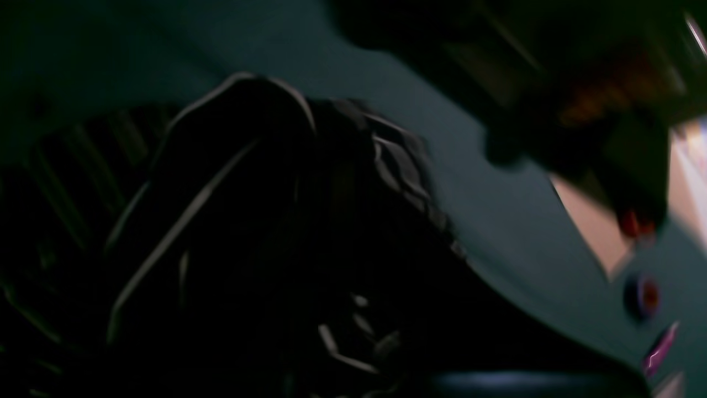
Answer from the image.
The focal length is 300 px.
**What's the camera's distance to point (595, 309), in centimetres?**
Estimated at 35 centimetres.

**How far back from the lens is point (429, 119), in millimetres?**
Maybe 326 millimetres.

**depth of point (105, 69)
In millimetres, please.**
Point (105, 69) sits about 222 millimetres away.

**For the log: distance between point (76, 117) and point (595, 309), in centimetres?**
Best guess: 52 centimetres.

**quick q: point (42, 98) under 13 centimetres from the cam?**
No

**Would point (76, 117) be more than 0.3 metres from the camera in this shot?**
No

